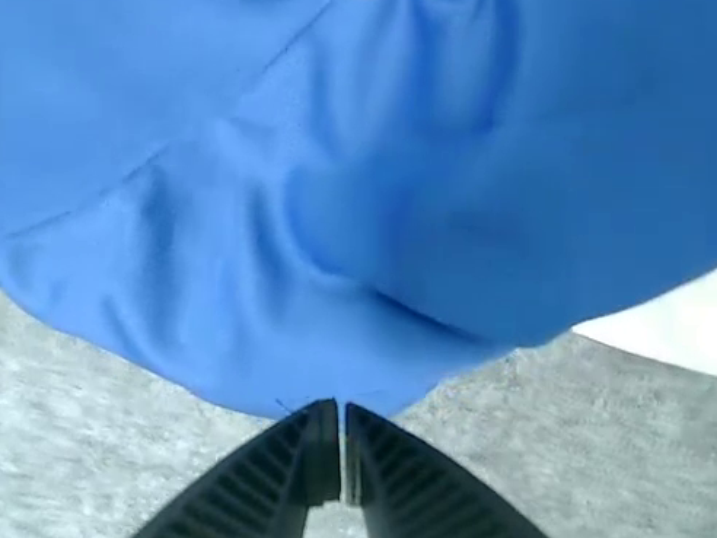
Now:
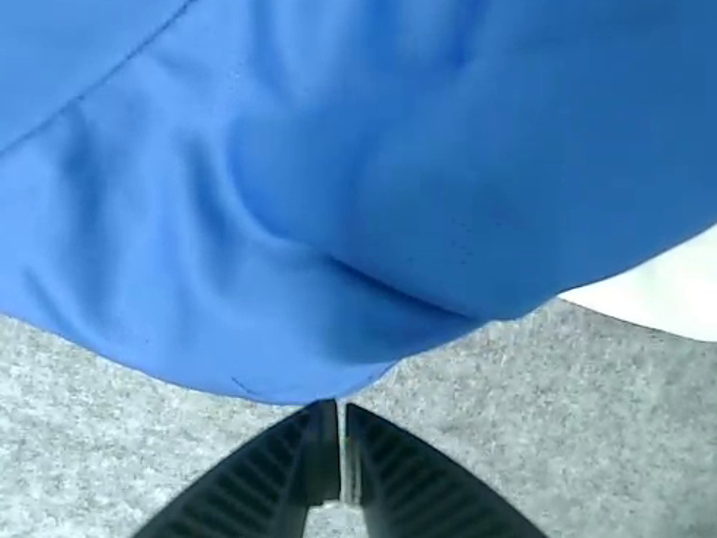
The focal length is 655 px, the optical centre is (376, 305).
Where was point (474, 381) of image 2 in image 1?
[501, 412]
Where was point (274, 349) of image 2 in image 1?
[320, 372]
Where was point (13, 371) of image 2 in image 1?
[75, 393]
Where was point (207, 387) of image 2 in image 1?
[255, 408]
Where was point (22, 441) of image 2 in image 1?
[78, 459]
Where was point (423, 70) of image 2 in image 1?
[457, 130]
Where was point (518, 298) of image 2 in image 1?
[535, 326]
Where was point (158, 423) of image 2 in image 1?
[203, 446]
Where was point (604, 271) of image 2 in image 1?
[618, 306]
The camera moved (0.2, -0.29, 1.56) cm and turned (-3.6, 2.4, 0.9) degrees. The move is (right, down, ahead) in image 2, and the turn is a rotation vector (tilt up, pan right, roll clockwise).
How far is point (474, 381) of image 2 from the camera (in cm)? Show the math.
Match in image 1: (501, 412)
Lens distortion: small
Corrected for the turn = (501, 412) rotated by (3.6, -2.4, -0.9) degrees = (473, 368)
Parallax in y = 368 - 381 = -13 px
Pixels from centre = 368 - 305 = 63 px
Depth = (focal length * move down - pixels from centre * move ahead) / parallax = (655 * (-0.29) - 63 * 1.56) / (-13) = (-189.95 - 98.28) / (-13) = -288.23 / (-13) = 22.2 cm
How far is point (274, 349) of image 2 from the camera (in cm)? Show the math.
Match in image 1: (320, 372)
Lens distortion: small
Corrected for the turn = (320, 372) rotated by (3.6, -2.4, -0.9) degrees = (293, 332)
Parallax in x = 293 - 274 = 19 px
Pixels from centre = 293 - 376 = -83 px
Depth = (focal length * move right - pixels from centre * move ahead) / parallax = (655 * 0.2 - (-83) * 1.56) / 19 = (131 - (-129.48)) / 19 = 260.48 / 19 = 13.7 cm
